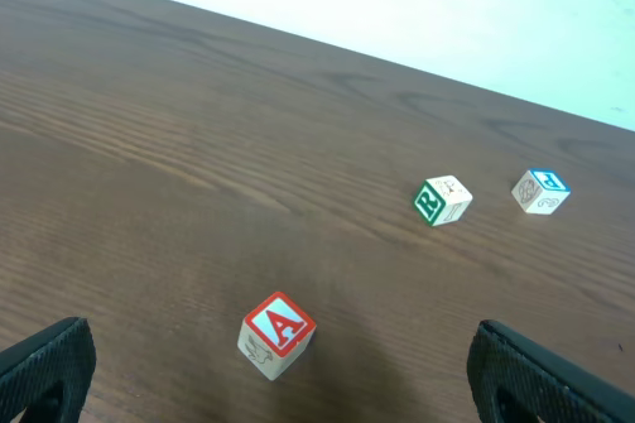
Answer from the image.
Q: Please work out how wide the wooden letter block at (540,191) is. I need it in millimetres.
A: Maybe 43 mm.
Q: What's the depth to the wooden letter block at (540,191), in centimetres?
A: Approximately 36.4 cm.
